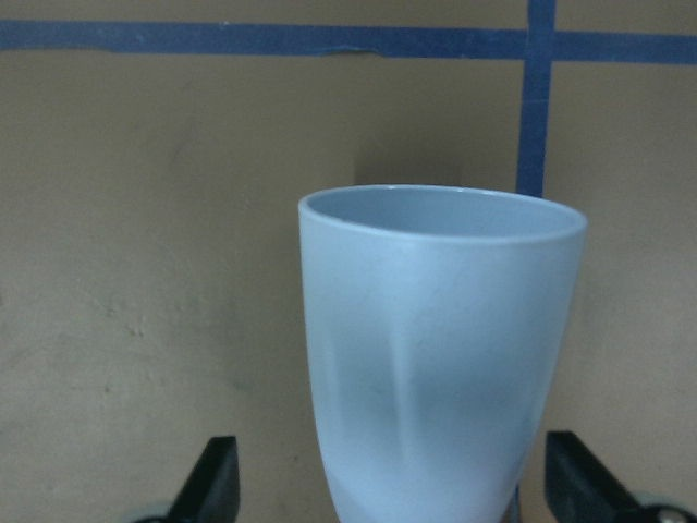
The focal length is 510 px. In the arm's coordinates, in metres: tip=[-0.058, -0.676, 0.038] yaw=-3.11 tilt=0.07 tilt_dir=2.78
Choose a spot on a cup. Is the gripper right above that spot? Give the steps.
Cup: at (439, 288)
Where the gripper would land: (388, 445)
Offset right in the picture ≈ 0.006 m
Offset up in the picture ≈ 0.059 m
Picture right, in the arm's axes = (cos(yaw), sin(yaw)) = (cos(-3.11), sin(-3.11)) = (-1.000, -0.032)
Picture up, in the arm's axes = (-sin(yaw), cos(yaw)) = (0.032, -1.000)
Move = offset right * picture right + offset up * picture up = 0.006 * (-1.000, -0.032) + 0.059 * (0.032, -1.000) = (-0.004, -0.059) m
Target = tip + move = (-0.058, -0.676) + (-0.004, -0.059) = (-0.062, -0.735) m
Distance to move = sqrt((-0.004)^2 + (-0.059)^2) = 0.059 m
Lined up (within 0.02 m)? 0.059 >= 0.02, so no
